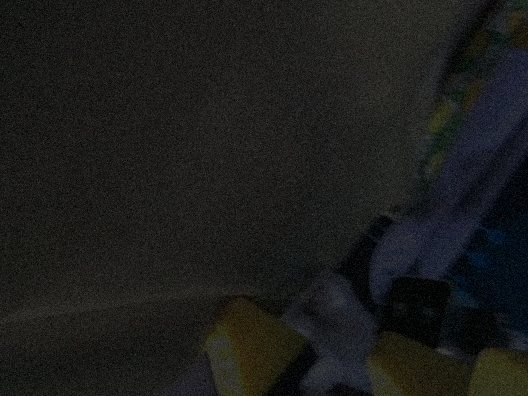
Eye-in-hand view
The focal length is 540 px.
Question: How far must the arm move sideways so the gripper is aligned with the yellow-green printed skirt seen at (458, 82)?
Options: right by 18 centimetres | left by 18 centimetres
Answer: right by 18 centimetres

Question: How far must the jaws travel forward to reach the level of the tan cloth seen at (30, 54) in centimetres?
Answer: 1 centimetre

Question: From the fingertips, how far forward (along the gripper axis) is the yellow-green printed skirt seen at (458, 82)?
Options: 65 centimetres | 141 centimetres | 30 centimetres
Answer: 30 centimetres

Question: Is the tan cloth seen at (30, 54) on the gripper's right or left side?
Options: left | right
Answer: left

